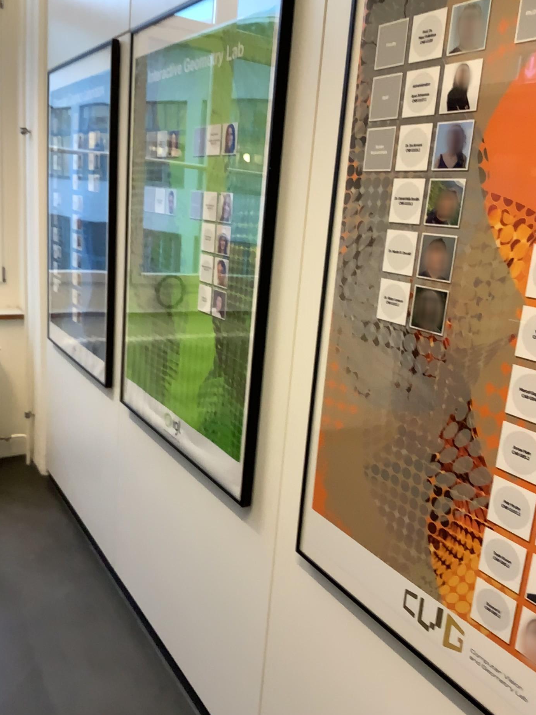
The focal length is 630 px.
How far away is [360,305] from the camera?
3.97 ft

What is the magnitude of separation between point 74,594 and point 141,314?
48.0 inches

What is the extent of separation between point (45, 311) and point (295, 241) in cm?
238

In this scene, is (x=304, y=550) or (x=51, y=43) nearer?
(x=304, y=550)

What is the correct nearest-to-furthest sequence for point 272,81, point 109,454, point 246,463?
point 272,81 → point 246,463 → point 109,454

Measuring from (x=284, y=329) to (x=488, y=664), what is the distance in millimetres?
783

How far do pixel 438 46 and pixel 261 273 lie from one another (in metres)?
0.65

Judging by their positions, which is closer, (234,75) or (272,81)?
(272,81)

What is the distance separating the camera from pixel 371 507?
1.22 m

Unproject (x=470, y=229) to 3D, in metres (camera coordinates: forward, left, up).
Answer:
(0.97, -0.32, 0.20)

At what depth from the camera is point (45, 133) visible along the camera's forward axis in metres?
3.16

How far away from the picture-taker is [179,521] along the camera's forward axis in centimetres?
207

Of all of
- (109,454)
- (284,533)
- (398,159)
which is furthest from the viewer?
(109,454)

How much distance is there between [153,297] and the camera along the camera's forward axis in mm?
2116

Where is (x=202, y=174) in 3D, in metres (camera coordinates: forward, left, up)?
(1.74, 0.18, 0.51)

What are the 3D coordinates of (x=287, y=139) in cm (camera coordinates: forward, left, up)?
(140, -4, 49)

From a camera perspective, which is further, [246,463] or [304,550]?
[246,463]

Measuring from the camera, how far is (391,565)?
3.88 feet

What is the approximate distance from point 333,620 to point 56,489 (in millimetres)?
2450

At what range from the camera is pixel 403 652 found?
1.20 m

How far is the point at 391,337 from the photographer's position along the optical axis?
44.8 inches

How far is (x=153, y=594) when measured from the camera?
7.57 feet

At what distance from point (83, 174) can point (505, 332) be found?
86.3 inches
